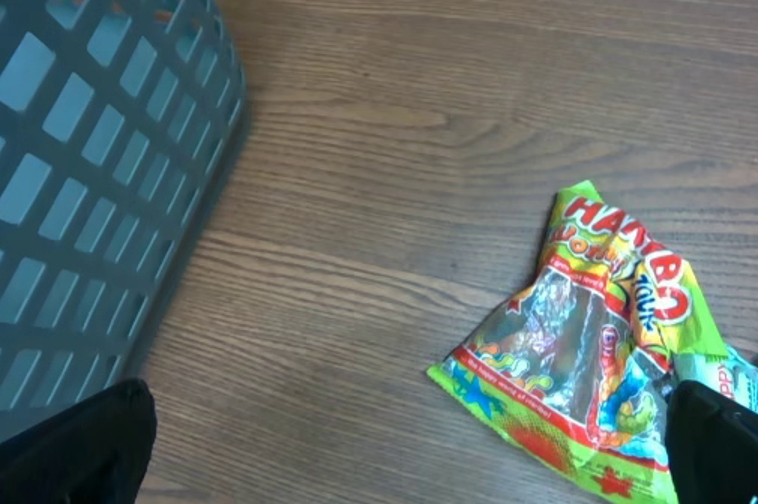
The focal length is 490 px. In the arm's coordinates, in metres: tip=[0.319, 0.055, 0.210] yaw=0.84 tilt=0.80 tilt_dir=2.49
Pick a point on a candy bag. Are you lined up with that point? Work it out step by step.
Candy bag: at (557, 371)
Where the gripper would land if lowered straight down: (430, 406)
Error right in the picture ≈ 0.072 m
Error up in the picture ≈ 0.019 m
Picture right, in the arm's axes = (cos(yaw), sin(yaw)) = (cos(0.84), sin(0.84)) = (0.667, 0.745)
Picture up, in the arm's axes = (-sin(yaw), cos(yaw)) = (-0.745, 0.667)
Move = error right × picture right + error up × picture up = 0.072 × (0.667, 0.745) + 0.019 × (-0.745, 0.667) = (0.034, 0.066) m
Target = tip + move = (0.319, 0.055) + (0.034, 0.066) = (0.353, 0.121) m
Length of the move = √(0.034² + 0.066²) = 0.074 m
Lined up (within 0.02 m)? 0.074 ≥ 0.02, so no
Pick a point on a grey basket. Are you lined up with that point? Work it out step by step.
Grey basket: at (83, 83)
Where the gripper would land if lowered straight down: (430, 406)
Error right in the picture ≈ -0.135 m
Error up in the picture ≈ 0.124 m
Picture right, in the arm's axes = (cos(yaw), sin(yaw)) = (cos(0.84), sin(0.84)) = (0.667, 0.745)
Picture up, in the arm's axes = (-sin(yaw), cos(yaw)) = (-0.745, 0.667)
Move = error right × picture right + error up × picture up = -0.135 × (0.667, 0.745) + 0.124 × (-0.745, 0.667) = (-0.182, -0.018) m
Target = tip + move = (0.319, 0.055) + (-0.182, -0.018) = (0.137, 0.037) m
Length of the move = √((-0.182)² + (-0.018)²) = 0.183 m
Lined up (within 0.02 m)? 0.183 ≥ 0.02, so no
